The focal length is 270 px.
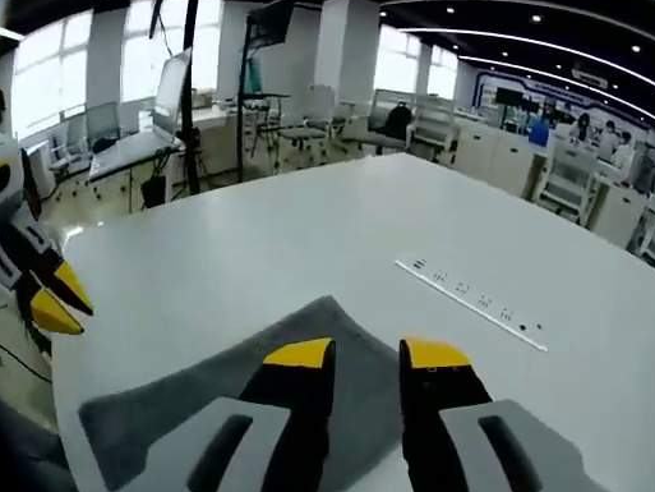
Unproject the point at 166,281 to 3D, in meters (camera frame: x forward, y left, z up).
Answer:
(0.366, 0.252, -0.060)

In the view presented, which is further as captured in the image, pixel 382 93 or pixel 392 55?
pixel 392 55

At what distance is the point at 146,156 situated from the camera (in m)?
0.536

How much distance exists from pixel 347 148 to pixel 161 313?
3818 millimetres

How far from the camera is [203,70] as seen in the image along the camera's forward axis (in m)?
3.332

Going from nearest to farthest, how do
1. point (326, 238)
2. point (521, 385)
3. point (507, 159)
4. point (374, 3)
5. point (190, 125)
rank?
point (521, 385)
point (326, 238)
point (190, 125)
point (507, 159)
point (374, 3)

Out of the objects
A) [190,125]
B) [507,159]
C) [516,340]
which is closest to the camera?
[516,340]

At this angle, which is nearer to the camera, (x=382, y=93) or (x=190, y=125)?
(x=190, y=125)

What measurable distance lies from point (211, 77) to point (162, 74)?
3785 millimetres

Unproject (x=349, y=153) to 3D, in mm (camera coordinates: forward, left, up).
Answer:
(3543, -285, 1256)

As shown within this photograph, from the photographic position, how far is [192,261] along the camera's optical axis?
1.357 feet

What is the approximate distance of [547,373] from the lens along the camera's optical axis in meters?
0.233

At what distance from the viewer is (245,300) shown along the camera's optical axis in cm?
35.3

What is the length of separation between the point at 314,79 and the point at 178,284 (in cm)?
466.9

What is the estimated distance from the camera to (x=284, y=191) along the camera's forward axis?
65.6 centimetres

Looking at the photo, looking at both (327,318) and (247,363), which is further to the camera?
(327,318)

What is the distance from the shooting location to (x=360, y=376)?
0.267 meters

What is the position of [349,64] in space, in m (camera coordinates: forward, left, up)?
(3.609, -0.278, 2.881)

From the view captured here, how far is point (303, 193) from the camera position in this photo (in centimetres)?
65.1

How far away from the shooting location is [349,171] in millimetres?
805

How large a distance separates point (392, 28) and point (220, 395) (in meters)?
6.380

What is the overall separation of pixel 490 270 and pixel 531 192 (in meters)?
2.432
